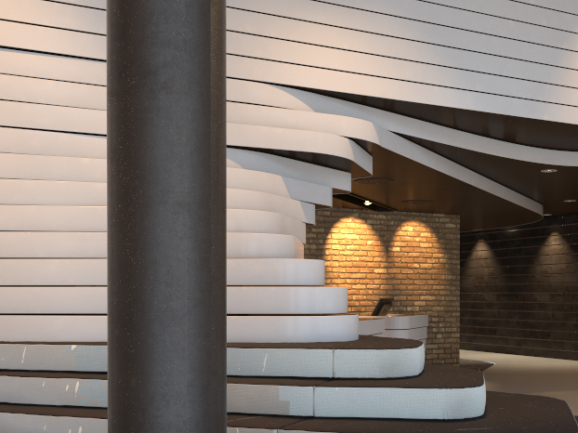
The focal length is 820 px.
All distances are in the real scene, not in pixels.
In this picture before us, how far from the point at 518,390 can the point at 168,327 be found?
27.3 feet

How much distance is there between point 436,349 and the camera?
1311cm

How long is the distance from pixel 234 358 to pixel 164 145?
233cm

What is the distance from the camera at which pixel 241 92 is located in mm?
6550

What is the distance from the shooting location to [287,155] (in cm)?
684

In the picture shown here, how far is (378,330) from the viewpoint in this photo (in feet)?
31.7

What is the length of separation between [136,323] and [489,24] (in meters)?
6.03

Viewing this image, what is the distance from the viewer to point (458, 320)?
43.8 ft

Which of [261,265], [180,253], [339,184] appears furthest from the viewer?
[339,184]

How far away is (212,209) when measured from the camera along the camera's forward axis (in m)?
2.59

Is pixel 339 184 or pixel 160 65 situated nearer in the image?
pixel 160 65

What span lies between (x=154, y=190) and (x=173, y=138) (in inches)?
6.6

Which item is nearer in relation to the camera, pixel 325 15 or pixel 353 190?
pixel 325 15

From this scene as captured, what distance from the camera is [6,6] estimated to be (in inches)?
231

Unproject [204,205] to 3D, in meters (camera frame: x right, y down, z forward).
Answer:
(-0.26, -0.03, 2.57)

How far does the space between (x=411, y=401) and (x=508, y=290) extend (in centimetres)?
1278

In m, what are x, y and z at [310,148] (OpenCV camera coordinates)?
(0.18, -0.54, 6.64)

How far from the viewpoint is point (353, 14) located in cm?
704

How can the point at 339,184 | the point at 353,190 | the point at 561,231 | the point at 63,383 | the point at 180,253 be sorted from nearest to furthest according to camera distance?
1. the point at 180,253
2. the point at 63,383
3. the point at 339,184
4. the point at 353,190
5. the point at 561,231

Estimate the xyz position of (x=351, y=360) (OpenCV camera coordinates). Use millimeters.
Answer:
(343, 792, 4433)

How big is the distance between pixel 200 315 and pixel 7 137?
3.72 metres

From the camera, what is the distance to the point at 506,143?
352 inches

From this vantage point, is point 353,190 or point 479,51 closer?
point 479,51
